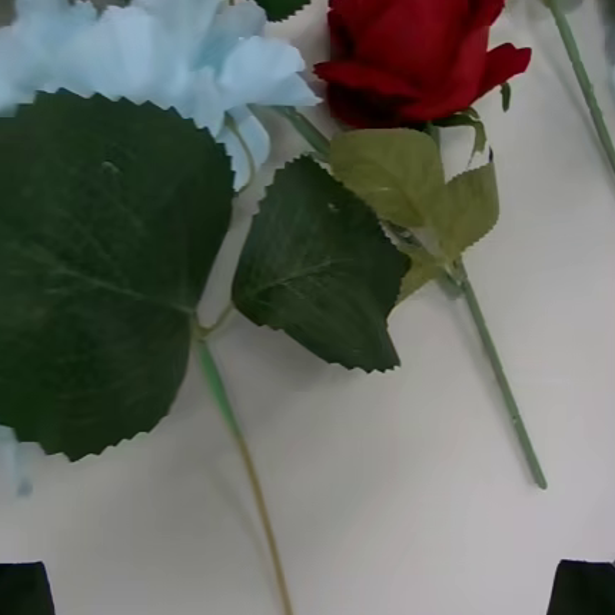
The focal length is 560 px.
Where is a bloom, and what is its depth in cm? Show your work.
Pixel: (415, 37)
Endpoints: (316, 67), (497, 15)
Size in the image = √((497 - 316)² + (67 - 15)²) = 188 px
Real size ≈ 7.4 cm
Depth = focal length · real size / size in the image = 560 · 7.4 / 188 = 22.0 cm
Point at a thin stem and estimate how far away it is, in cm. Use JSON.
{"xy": [464, 279], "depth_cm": 30.3}
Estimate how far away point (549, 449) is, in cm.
36.6
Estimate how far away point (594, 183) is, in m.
0.360
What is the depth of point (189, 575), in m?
0.244
